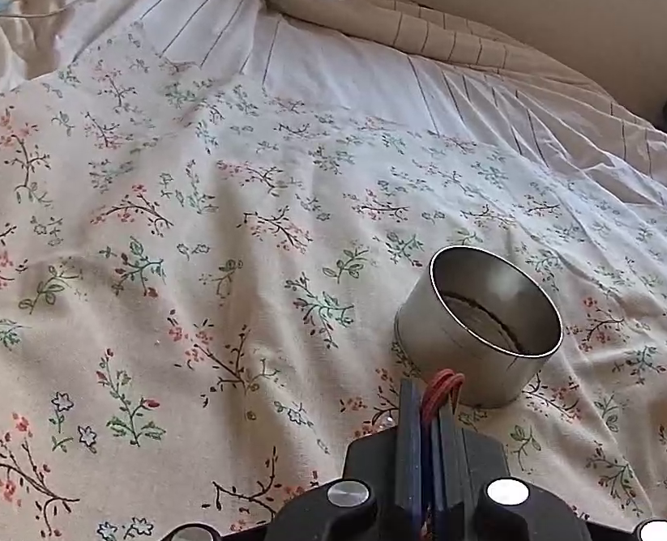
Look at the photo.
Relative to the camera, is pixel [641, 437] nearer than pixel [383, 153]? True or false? true
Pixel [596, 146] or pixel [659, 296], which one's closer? pixel [659, 296]
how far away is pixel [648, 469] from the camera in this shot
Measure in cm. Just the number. 27.0
